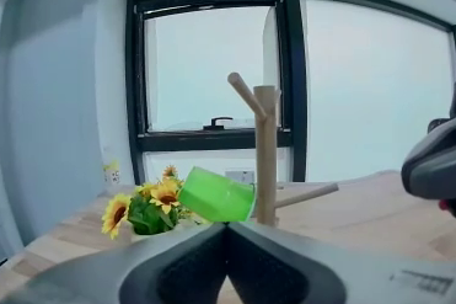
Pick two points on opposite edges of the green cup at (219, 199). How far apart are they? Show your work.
True span ≈ 7.5 cm
Edge pixels: (184, 187), (251, 210)
Apparent span = √((251 - 184)² + (210 - 187)²) = 71 px
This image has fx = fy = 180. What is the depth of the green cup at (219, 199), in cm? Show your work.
Depth = focal length · true span / apparent span = 180 · 7.5 / 71 = 19.0 cm
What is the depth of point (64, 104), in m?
0.723
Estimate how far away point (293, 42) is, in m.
0.872
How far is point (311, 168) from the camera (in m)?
0.996
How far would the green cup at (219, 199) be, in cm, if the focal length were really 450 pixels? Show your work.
Depth = focal length · true span / apparent span = 450 · 7.5 / 71 = 47.5 cm
